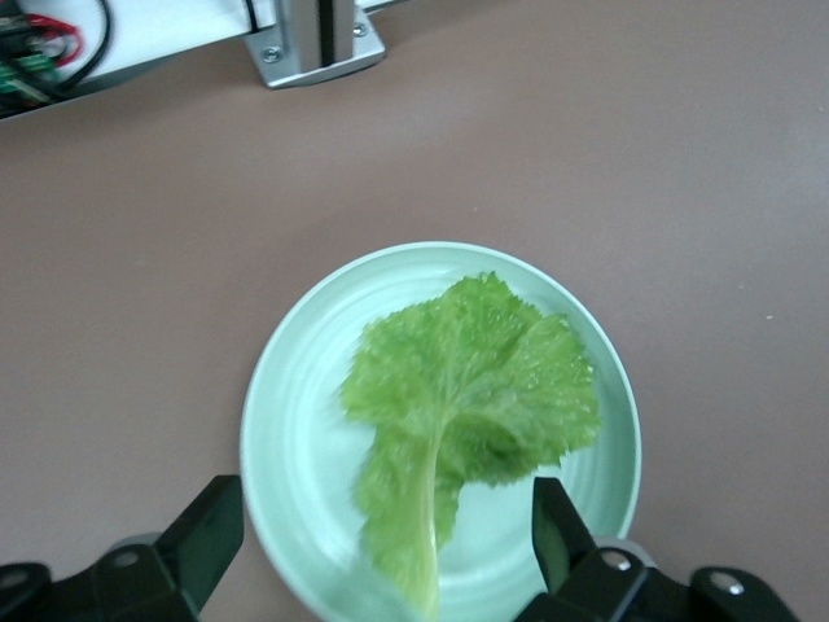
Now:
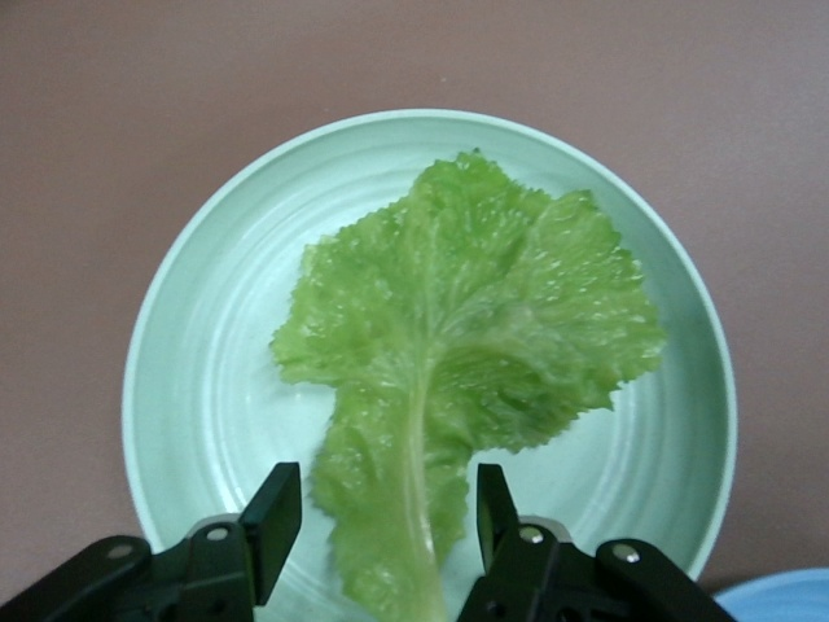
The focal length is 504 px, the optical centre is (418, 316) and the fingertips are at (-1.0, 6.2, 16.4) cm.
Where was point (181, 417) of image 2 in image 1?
[274, 434]
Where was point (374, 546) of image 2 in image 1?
[395, 538]
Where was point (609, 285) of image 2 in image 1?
[569, 382]
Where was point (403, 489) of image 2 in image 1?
[419, 503]
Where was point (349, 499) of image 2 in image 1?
[379, 505]
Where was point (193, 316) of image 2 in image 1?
[288, 366]
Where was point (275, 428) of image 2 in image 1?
[331, 449]
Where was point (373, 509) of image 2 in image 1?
[396, 514]
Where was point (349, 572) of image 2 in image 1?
[375, 553]
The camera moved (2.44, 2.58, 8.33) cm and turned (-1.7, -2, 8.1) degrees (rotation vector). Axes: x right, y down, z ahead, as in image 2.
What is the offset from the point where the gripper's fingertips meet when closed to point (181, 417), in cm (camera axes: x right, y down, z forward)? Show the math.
In image 1: (274, 434)
Lens distortion: small
Corrected for the turn = (274, 434) rotated by (1.7, 2, -8.1) degrees = (310, 435)
Parallax in x = 310 − 181 = 129 px
Pixels from centre = 310 − 418 = -108 px
Depth = (focal length × move right − pixels from centre × move ahead) / parallax = (504 × 2.44 − (-108) × 8.33) / 129 = (1229.76 − (-899.64)) / 129 = 2129.4 / 129 = 16.5 cm
Right of the camera = (x − centre x) × depth / focal length = (181 − 418) × 16.5 / 504 = -7.8 cm
Down from the camera = (y − centre y) × depth / focal length = (417 − 316) × 16.5 / 504 = 3.3 cm
From the fingertips = (right, down, depth) − fingertips = (-7.8, 3.3, 16.5) − (-1.0, 6.2, 16.4) = (-6.8, -2.9, 0.1) cm
Would the fingertips close on that exact spot? no
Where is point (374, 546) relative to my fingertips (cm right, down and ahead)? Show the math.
In image 1: (395, 538)
Lens distortion: small
Corrected for the turn = (395, 538) rotated by (1.7, 2, -8.1) degrees = (443, 520)
Parallax in x = 443 − 374 = 69 px
Pixels from centre = 443 − 418 = 25 px
Depth = (focal length × move right − pixels from centre × move ahead) / parallax = (504 × 2.44 − 25 × 8.33) / 69 = (1229.76 − 208.25) / 69 = 1021.51 / 69 = 14.8 cm
Right of the camera = (x − centre x) × depth / focal length = (374 − 418) × 14.8 / 504 = -1.3 cm
Down from the camera = (y − centre y) × depth / focal length = (546 − 316) × 14.8 / 504 = 6.8 cm
From the fingertips = (right, down, depth) − fingertips = (-1.3, 6.8, 14.8) − (-1.0, 6.2, 16.4) = (-0.3, 0.6, -1.6) cm
Would the fingertips close on that exact spot? yes
